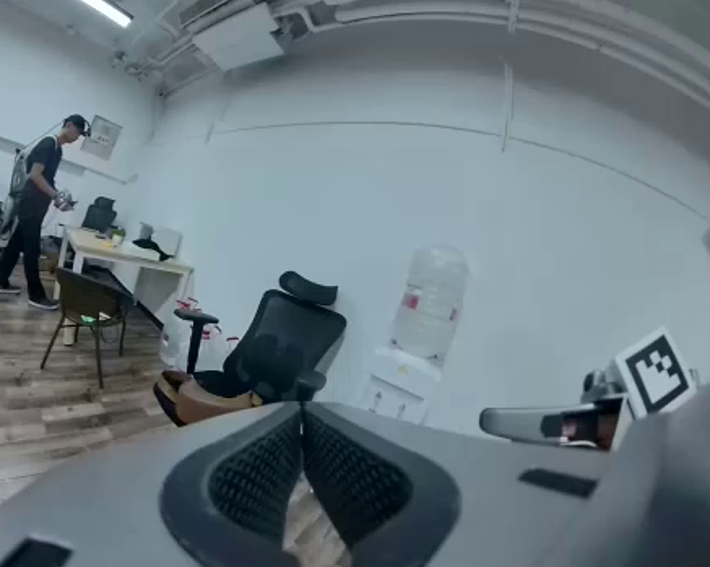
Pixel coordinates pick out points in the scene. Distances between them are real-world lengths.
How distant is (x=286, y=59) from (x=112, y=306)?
271.2cm

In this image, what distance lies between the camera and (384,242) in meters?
1.371

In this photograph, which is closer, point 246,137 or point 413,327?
point 413,327

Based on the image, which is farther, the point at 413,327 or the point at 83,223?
the point at 83,223

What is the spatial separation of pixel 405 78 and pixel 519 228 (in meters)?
1.264

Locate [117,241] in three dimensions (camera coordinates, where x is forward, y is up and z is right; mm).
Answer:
(1453, 363, -1982)

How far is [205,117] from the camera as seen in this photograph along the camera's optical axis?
84.80 inches

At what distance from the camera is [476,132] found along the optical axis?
1.280 meters

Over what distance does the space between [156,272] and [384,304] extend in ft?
7.653

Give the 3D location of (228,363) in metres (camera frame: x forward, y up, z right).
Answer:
(1.149, -0.435, -0.657)

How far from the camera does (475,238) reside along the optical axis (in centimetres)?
123.2

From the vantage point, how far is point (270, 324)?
1292 millimetres

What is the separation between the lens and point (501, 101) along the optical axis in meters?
1.244

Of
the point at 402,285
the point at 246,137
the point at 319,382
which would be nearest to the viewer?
the point at 319,382

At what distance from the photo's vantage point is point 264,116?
1829 mm

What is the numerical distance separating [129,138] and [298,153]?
3253 millimetres

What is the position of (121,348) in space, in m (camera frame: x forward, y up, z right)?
(1.238, -0.500, -1.655)

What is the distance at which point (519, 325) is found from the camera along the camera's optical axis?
3.673ft

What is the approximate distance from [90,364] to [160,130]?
3.504 meters

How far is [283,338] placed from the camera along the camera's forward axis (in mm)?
1244

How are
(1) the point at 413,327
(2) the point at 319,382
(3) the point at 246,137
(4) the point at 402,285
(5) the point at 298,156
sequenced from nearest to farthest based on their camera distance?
(2) the point at 319,382 < (1) the point at 413,327 < (4) the point at 402,285 < (5) the point at 298,156 < (3) the point at 246,137

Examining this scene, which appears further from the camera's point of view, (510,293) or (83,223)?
(83,223)

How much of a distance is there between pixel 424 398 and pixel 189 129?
11.556 ft
